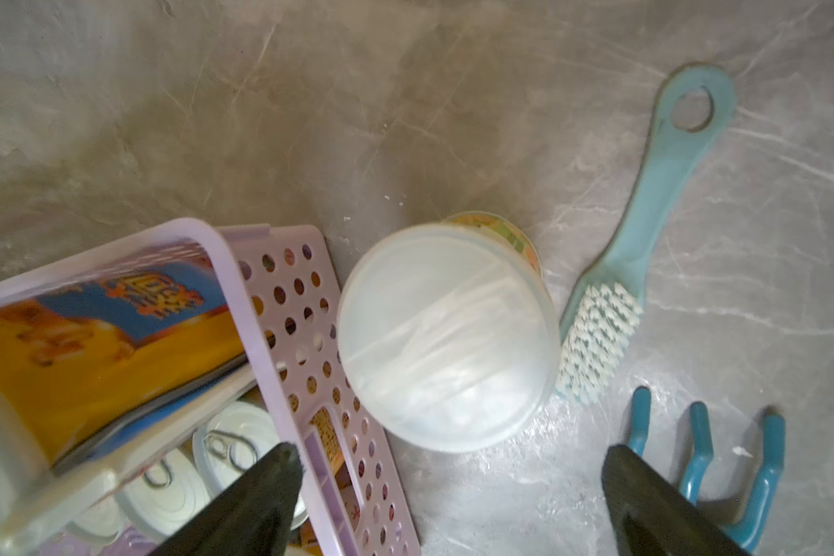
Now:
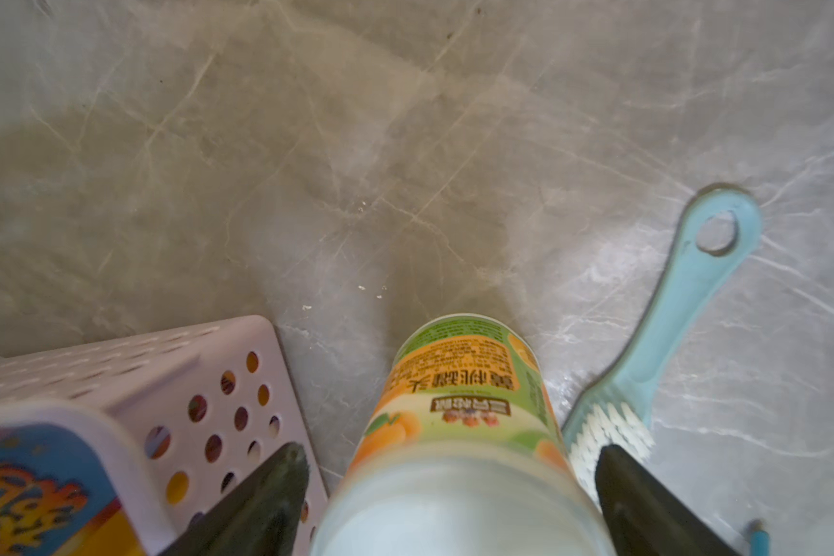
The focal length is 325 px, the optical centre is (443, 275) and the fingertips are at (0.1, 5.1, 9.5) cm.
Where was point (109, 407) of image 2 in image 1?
[216, 235]
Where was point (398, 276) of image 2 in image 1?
[414, 184]
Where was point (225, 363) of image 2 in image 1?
[287, 243]
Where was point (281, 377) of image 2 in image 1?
[329, 273]
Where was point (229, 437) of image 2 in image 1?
[290, 294]
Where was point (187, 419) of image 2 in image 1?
[262, 266]
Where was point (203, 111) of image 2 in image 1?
[269, 69]
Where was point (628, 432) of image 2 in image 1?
[622, 309]
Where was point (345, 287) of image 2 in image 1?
[374, 198]
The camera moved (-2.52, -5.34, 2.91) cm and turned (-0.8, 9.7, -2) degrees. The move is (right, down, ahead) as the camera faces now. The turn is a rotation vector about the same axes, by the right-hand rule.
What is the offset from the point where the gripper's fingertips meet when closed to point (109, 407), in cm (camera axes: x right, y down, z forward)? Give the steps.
Same point in image 1: (216, 235)
Lens distortion: small
With the camera's turn undone = (216, 235) rotated by (0.8, -9.7, 2) degrees = (123, 214)
Parallax in y = 214 - 407 = -193 px
Pixels from centre = 214 - 275 = -61 px
Depth = (focal length · move down - pixels from centre · move ahead) / parallax = (325 · (-5.34) - (-61) · 2.91) / (-193) = (-1735.5 - (-177.51)) / (-193) = -1557.99 / (-193) = 8.1 cm
Right of the camera ≈ -8.4 cm
Down from the camera ≈ 3.1 cm
From the fingertips = (right, down, depth) - fingertips = (-8.4, 3.1, 8.1) - (0.1, 5.1, 9.5) = (-8.5, -2.0, -1.4) cm
Between the fingers? no
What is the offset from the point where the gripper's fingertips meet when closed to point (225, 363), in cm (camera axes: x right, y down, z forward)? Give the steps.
Same point in image 1: (287, 243)
Lens distortion: small
With the camera's turn undone = (287, 243) rotated by (0.8, -9.7, 2) degrees = (214, 228)
Parallax in y = 228 - 363 = -135 px
Pixels from centre = 228 - 275 = -47 px
Depth = (focal length · move down - pixels from centre · move ahead) / parallax = (325 · (-5.34) - (-47) · 2.91) / (-135) = (-1735.5 - (-136.77)) / (-135) = -1598.73 / (-135) = 11.8 cm
Right of the camera ≈ -7.9 cm
Down from the camera ≈ 3.0 cm
From the fingertips = (right, down, depth) - fingertips = (-7.9, 3.0, 11.8) - (0.1, 5.1, 9.5) = (-8.0, -2.1, 2.3) cm
Between the fingers? no
